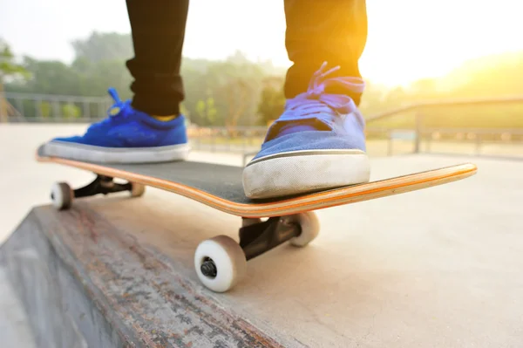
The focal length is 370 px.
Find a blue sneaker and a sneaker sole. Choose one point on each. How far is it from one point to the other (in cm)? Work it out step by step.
Blue sneaker: at (125, 139), depth ≈ 77.9 cm
Sneaker sole: at (117, 153), depth ≈ 77.7 cm
Gap in the image plane ≈ 3.5 cm
Depth gap = 77.9 - 77.7 = 0.2 cm
Straight-line distance = sqrt(gap in the image plane^2 + depth gap^2) = sqrt(3.5^2 + 0.2^2) = 3.5 cm
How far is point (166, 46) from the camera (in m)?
0.764
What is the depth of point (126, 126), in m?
0.777
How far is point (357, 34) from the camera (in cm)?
51.4
